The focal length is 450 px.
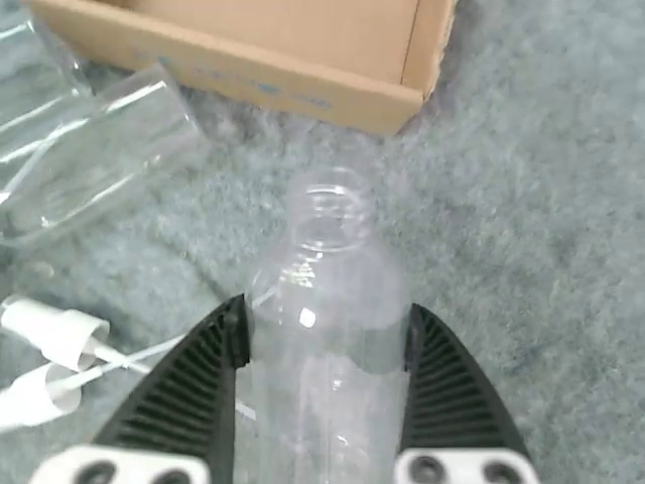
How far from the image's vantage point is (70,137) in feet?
0.70

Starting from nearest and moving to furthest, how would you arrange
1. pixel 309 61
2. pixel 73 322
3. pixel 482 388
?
pixel 482 388
pixel 73 322
pixel 309 61

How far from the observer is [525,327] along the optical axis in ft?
0.78

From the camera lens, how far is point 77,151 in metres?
0.21

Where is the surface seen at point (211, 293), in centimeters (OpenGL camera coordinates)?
(-5.9, -2.5, -21.9)

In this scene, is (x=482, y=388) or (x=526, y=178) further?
(x=526, y=178)

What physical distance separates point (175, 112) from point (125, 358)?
0.391 feet

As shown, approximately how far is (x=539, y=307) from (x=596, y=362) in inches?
1.62

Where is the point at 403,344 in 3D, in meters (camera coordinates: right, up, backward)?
(0.021, -0.030, -0.135)

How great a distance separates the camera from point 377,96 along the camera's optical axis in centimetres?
18.3

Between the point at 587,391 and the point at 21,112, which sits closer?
the point at 21,112

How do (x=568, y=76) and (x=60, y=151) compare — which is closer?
(x=60, y=151)

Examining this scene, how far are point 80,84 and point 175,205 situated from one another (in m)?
0.07

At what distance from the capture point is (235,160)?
0.23 metres

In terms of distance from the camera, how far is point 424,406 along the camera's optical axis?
9.3 cm

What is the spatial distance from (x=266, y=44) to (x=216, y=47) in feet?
0.23

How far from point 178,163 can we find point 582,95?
217 millimetres

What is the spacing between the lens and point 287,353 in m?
0.14

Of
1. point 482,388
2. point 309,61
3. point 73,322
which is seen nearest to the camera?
point 482,388

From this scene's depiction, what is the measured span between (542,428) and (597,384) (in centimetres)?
3.7

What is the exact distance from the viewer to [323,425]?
5.83 inches

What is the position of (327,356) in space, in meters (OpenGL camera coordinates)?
(-0.002, -0.035, -0.138)

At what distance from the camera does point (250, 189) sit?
226 millimetres
